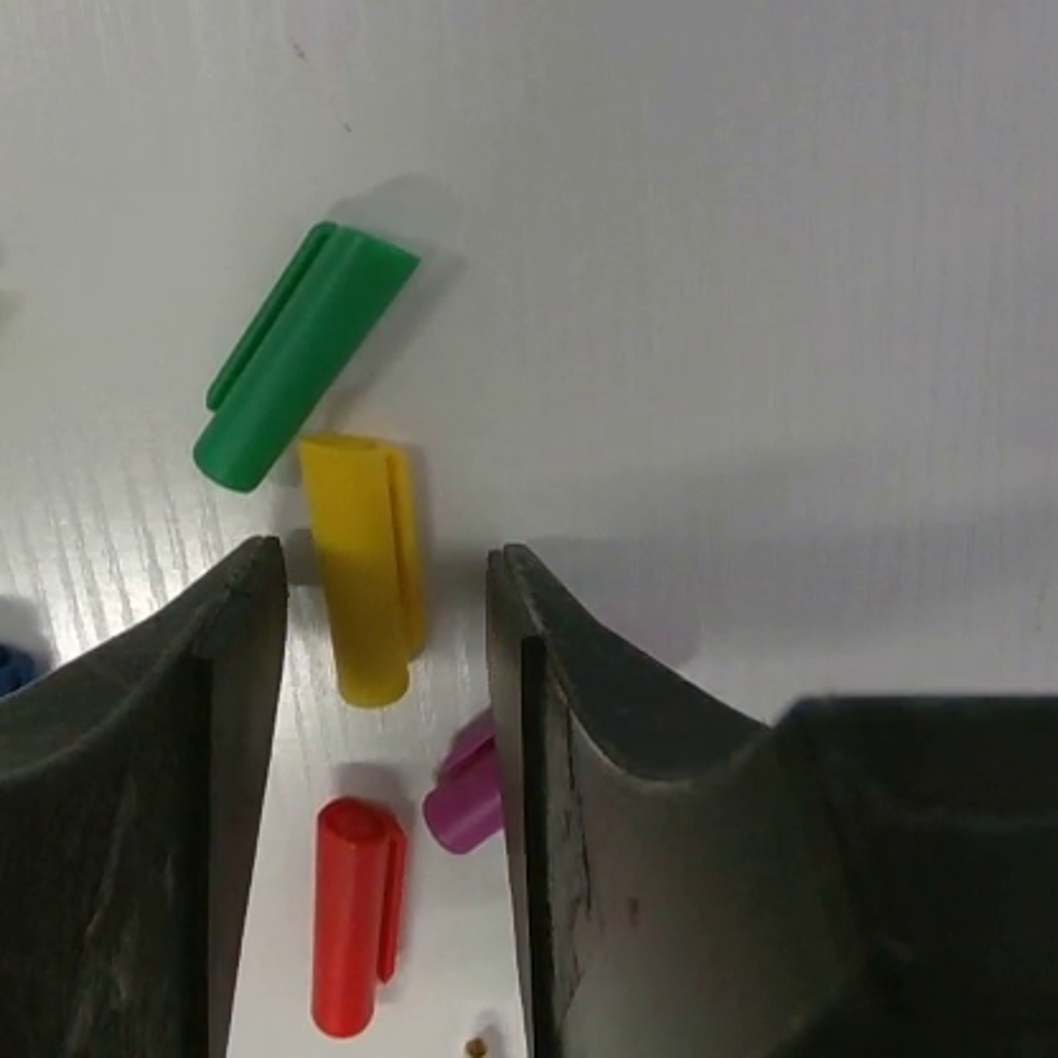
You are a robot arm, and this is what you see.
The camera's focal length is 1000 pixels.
The real-world width of the dark green cap at [344, 275] is close to 1.4 centimetres.
The real-world width of the yellow-capped pen is close to 1.4 centimetres.
In this photo, of the dark green cap at [344, 275] and the red cap at [362, 848], the more distant one is the red cap.
End to end, the dark green cap at [344, 275] spans about 4.0 centimetres.
The z-distance from the camera to the yellow-capped pen is 13.8 centimetres.
The yellow-capped pen at [357, 479] and the dark green cap at [344, 275] sit about 2.8 centimetres from each other.
